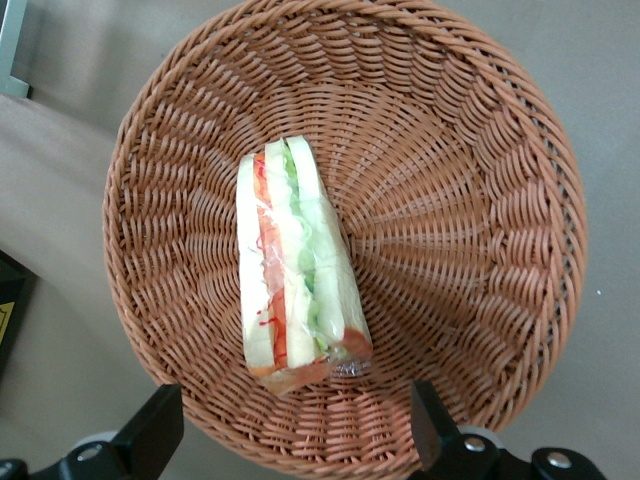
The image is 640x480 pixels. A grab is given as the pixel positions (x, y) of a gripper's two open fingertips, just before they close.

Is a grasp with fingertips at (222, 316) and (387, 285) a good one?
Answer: Yes

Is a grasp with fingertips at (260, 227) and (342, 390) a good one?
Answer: No

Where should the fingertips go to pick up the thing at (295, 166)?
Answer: [[226, 329], [380, 261]]

